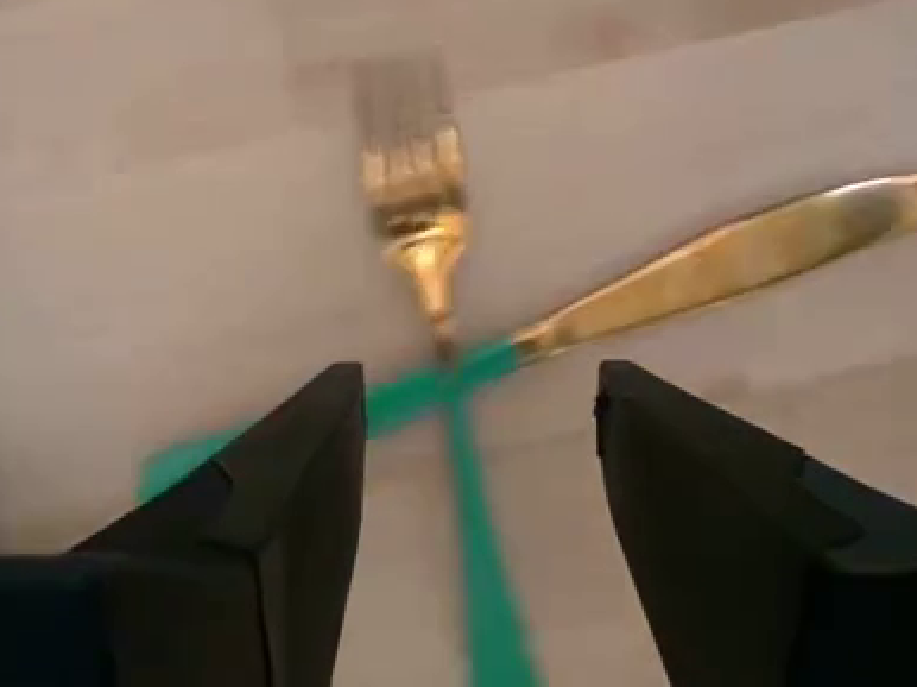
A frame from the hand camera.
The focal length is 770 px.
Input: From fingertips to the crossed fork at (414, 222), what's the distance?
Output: The crossed fork at (414, 222) lies roughly 9.4 cm from the fingertips.
